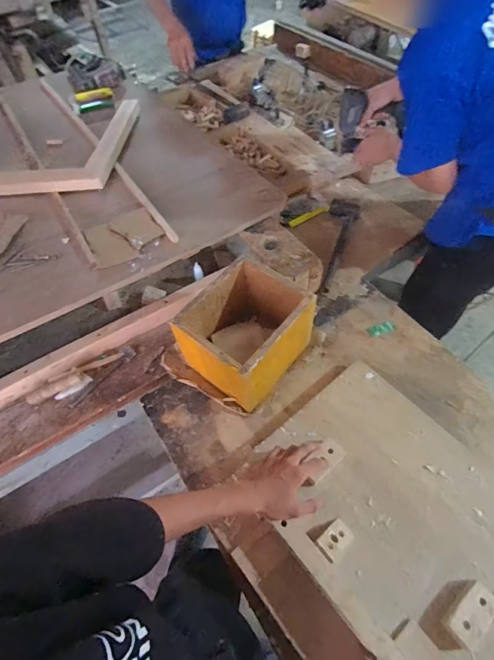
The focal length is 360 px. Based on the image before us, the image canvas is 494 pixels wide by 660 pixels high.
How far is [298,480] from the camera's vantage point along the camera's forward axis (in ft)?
1.781

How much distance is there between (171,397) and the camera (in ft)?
2.479

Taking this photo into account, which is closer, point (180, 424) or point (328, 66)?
point (180, 424)

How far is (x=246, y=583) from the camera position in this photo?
1.811 feet

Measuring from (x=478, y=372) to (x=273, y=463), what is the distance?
1547 millimetres

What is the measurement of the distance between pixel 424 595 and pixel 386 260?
30.21 inches

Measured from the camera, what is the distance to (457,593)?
51.6cm

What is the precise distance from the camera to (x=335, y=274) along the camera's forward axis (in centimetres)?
91.8

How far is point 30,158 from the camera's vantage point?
109.7 cm

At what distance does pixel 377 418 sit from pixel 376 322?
24.5cm

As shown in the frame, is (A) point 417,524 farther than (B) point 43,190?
No

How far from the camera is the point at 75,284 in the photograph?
30.79 inches

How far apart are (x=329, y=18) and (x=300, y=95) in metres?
0.649

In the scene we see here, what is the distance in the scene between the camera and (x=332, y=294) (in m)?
0.889

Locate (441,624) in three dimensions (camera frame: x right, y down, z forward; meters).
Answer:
(0.266, 0.402, 0.495)

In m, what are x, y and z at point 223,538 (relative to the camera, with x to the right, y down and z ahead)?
(-0.037, 0.332, 0.576)

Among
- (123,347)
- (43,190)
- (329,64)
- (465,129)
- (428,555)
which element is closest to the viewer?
(428,555)

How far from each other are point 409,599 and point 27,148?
1.412 m

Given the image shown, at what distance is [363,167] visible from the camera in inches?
43.71

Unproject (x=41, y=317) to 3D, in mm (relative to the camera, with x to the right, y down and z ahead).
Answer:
(-416, -26, 734)

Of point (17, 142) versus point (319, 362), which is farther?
point (17, 142)

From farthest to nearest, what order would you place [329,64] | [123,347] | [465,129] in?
[329,64] → [123,347] → [465,129]

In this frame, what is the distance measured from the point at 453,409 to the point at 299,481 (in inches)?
14.62
